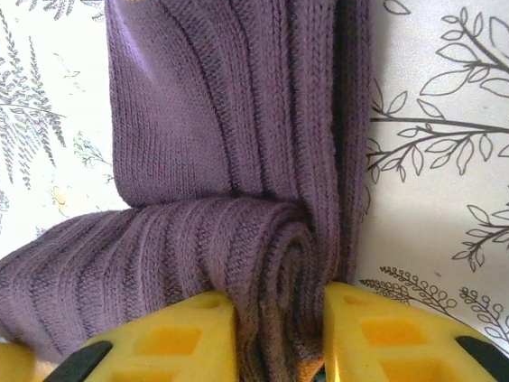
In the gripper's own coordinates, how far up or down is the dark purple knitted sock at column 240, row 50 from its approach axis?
62 mm up.
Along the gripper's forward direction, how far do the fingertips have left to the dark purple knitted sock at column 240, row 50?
12 mm forward.
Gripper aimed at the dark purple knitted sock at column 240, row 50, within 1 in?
no
